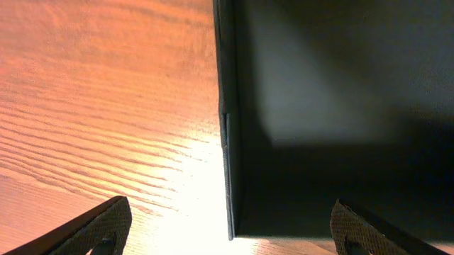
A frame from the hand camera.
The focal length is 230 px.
According to the camera on the gripper, do we move up or down to point at the box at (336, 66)? -> up
How far must the arm move sideways so the gripper is aligned with the box? Round it. -> 9cm right
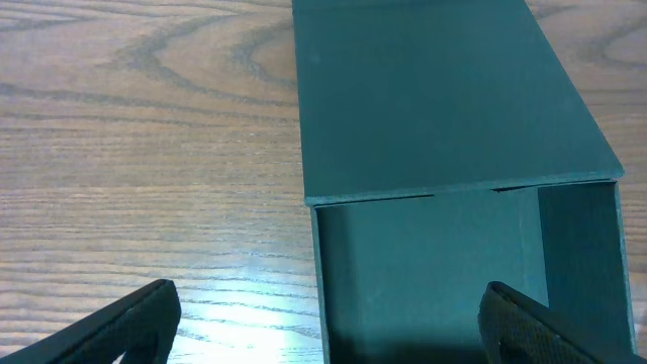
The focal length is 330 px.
How far must the arm move sideways so the gripper is aligned with the box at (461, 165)? Round it. -> 9cm right
